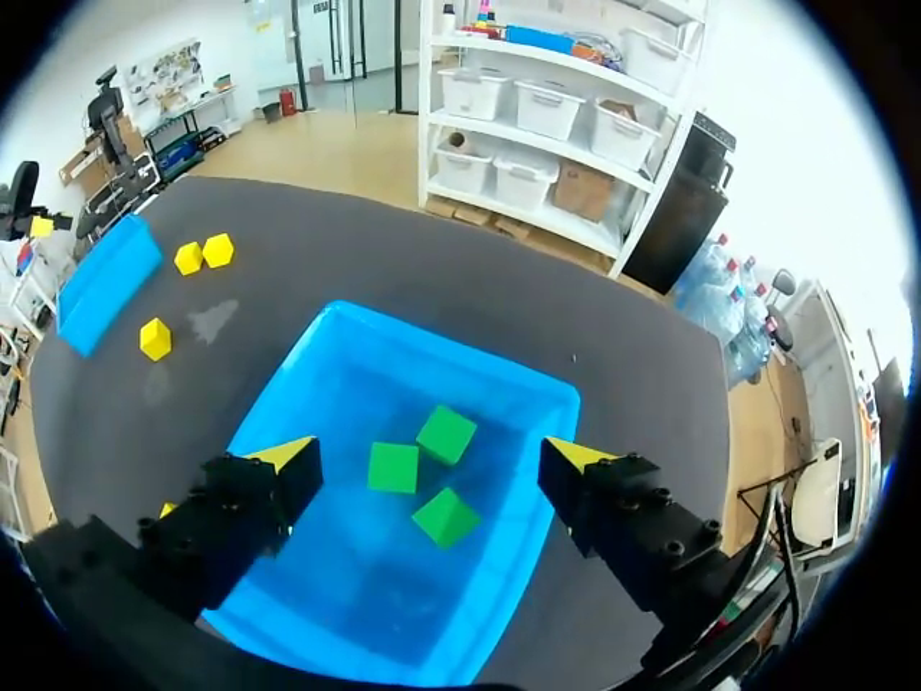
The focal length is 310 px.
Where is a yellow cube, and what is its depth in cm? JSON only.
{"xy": [219, 248], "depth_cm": 29.8}
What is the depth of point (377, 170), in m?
1.843
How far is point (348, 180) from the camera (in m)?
1.764
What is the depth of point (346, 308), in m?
0.188
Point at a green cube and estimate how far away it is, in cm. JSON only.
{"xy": [446, 435], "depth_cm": 18.4}
